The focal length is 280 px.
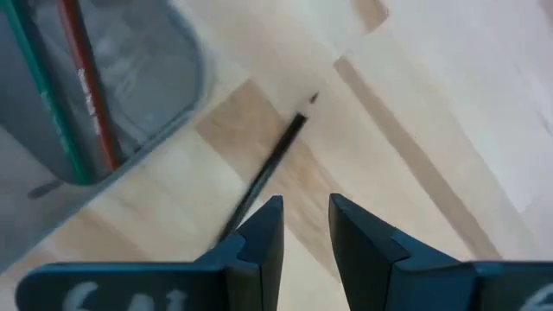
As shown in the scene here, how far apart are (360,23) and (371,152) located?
3.26 inches

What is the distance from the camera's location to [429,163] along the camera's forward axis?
19.6 centimetres

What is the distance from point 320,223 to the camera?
7.96 inches

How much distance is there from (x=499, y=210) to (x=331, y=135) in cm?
14.4

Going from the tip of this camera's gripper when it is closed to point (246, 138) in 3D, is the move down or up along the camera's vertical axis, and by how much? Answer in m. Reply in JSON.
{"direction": "up", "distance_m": 0.032}

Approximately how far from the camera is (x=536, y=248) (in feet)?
0.71

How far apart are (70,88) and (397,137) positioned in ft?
0.69

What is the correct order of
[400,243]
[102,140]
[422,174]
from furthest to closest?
[422,174], [102,140], [400,243]

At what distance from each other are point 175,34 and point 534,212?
0.933 ft

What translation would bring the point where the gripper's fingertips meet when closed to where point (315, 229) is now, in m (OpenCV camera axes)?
(0.017, 0.033, 0.094)

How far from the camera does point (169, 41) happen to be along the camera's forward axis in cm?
16.6

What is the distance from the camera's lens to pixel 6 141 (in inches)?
6.89

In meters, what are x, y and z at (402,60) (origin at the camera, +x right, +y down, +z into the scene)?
(0.079, -0.063, 0.179)

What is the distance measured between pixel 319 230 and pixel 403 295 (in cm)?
15.1

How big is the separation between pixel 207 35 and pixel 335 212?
133mm

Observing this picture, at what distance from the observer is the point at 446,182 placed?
201 millimetres

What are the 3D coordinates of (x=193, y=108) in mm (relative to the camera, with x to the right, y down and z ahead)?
(-54, -32, 178)

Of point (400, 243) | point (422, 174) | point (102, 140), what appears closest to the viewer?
point (400, 243)

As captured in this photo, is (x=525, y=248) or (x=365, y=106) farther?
(x=525, y=248)

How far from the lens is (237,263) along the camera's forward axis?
0.06 meters

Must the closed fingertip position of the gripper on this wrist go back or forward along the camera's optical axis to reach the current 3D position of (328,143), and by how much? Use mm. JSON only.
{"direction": "forward", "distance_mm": 79}

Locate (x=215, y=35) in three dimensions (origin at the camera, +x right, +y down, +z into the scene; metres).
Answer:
(-0.038, -0.074, 0.168)

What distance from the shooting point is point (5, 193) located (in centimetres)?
18.3

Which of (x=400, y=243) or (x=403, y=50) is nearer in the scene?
(x=400, y=243)

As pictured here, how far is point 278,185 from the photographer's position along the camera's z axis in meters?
0.19

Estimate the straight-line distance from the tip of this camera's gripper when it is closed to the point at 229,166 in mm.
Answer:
91
